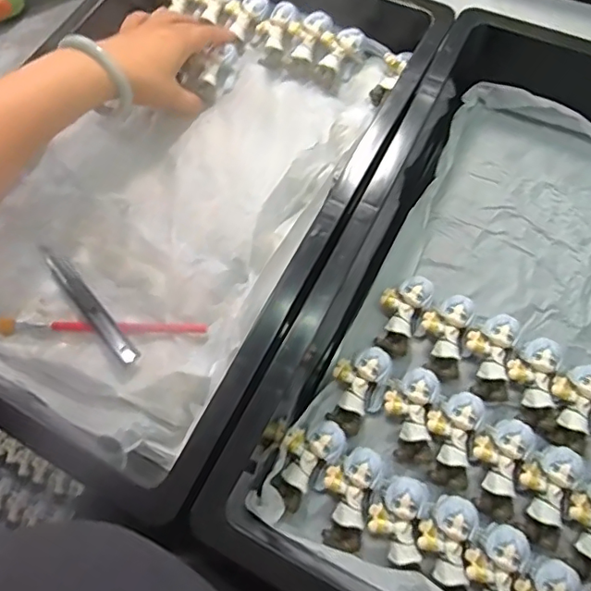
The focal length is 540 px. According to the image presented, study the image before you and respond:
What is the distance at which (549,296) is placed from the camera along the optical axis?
1.395 ft

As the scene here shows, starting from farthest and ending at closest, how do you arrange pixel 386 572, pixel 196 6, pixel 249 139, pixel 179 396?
pixel 196 6, pixel 249 139, pixel 179 396, pixel 386 572

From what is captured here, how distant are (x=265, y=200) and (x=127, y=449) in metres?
0.204

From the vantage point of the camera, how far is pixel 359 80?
0.476 m

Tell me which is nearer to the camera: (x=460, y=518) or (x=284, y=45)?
(x=460, y=518)

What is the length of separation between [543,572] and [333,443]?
151 mm

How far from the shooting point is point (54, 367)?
0.414m

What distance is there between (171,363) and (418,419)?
18.2 cm

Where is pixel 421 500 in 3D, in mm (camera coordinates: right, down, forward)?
(83, 132, 366)

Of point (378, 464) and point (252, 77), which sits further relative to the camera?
point (252, 77)

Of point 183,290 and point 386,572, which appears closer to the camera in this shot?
point 386,572

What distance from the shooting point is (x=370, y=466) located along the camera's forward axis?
0.376m

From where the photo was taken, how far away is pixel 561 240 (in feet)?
1.440

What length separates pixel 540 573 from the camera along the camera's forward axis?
1.151ft

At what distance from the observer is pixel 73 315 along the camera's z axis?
0.437m

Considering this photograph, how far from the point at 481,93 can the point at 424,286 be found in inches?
8.06

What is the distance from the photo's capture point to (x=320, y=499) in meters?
0.395

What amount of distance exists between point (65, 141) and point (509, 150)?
1.296 feet

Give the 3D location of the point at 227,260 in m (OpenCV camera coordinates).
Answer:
(-0.053, -0.029, 0.423)

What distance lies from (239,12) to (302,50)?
0.077m

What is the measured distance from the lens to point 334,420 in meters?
0.405

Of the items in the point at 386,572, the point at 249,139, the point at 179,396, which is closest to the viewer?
the point at 386,572

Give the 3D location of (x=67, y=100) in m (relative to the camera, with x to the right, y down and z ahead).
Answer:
(-0.162, -0.140, 0.380)
